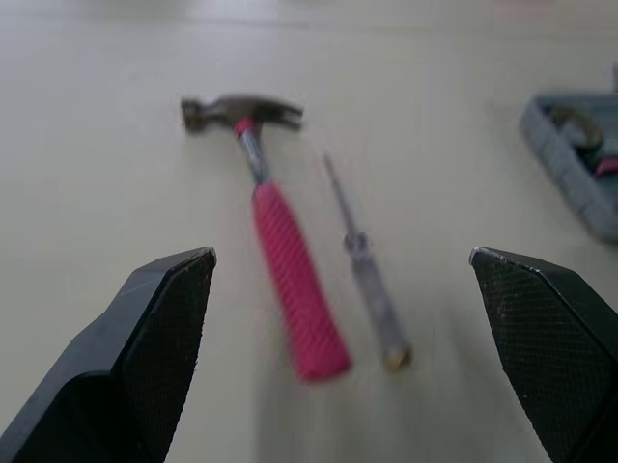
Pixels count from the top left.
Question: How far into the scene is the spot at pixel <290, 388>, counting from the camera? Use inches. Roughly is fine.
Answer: The spot at pixel <290, 388> is at a depth of 6in.

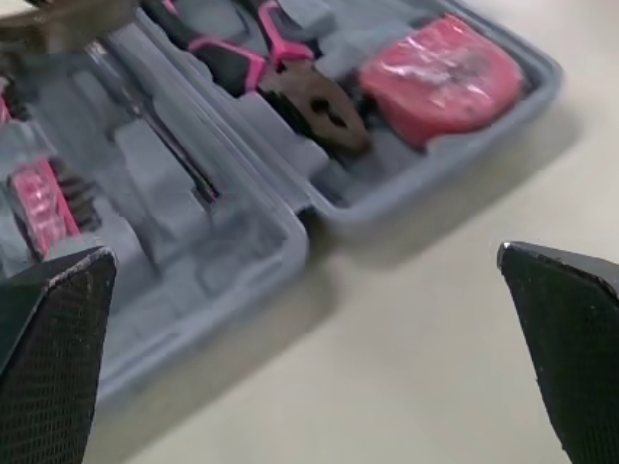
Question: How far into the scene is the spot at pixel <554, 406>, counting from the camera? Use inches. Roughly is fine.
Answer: The spot at pixel <554, 406> is at a depth of 3in.

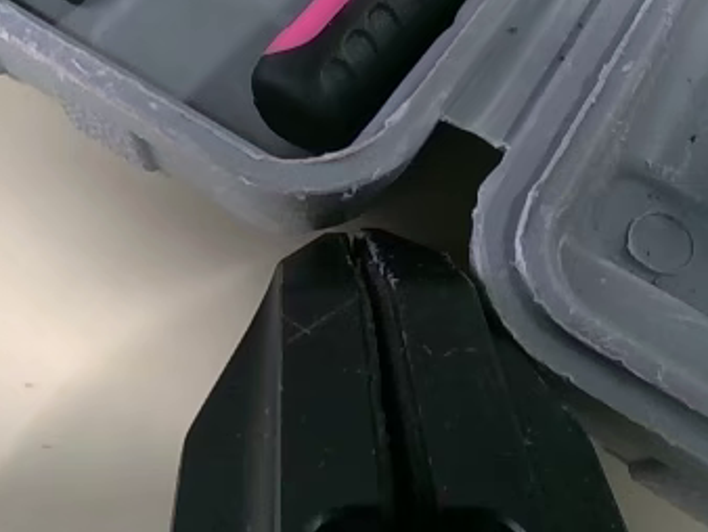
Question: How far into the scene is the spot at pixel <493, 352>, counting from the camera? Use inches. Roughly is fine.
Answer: The spot at pixel <493, 352> is at a depth of 3in.

